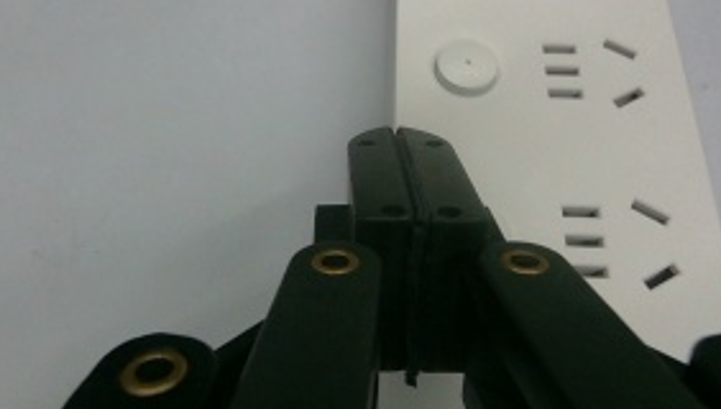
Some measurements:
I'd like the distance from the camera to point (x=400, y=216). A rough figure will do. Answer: In this image, the depth of point (x=400, y=216) is roughly 8 cm.
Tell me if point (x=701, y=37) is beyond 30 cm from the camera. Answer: no
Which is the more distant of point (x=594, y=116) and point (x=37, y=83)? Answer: Depth comparison of point (x=594, y=116) and point (x=37, y=83): the farther is point (x=37, y=83).
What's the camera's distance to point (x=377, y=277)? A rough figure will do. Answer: The z-distance from the camera to point (x=377, y=277) is 7 cm.
